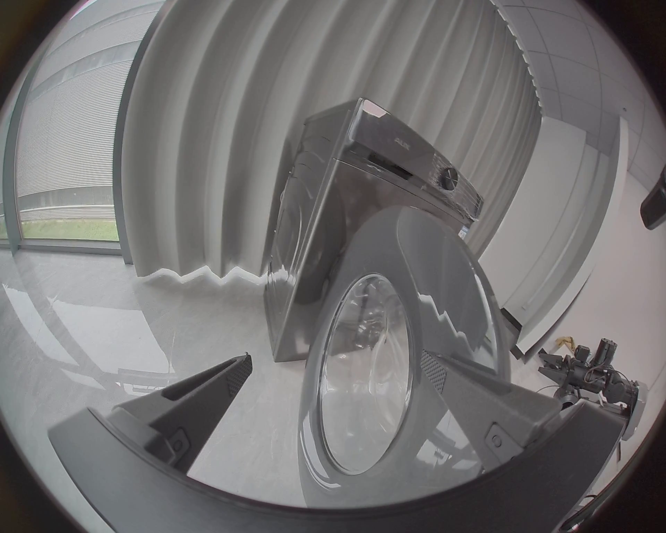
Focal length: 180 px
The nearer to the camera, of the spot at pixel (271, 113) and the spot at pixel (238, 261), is the spot at pixel (271, 113).
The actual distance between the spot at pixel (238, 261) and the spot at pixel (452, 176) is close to forty inches.
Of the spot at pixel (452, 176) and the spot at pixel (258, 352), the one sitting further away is the spot at pixel (258, 352).
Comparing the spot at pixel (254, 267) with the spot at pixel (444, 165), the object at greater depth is the spot at pixel (254, 267).
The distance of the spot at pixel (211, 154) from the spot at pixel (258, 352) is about thirty-three inches.
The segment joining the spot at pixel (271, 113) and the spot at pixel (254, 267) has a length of twenty-nine inches.
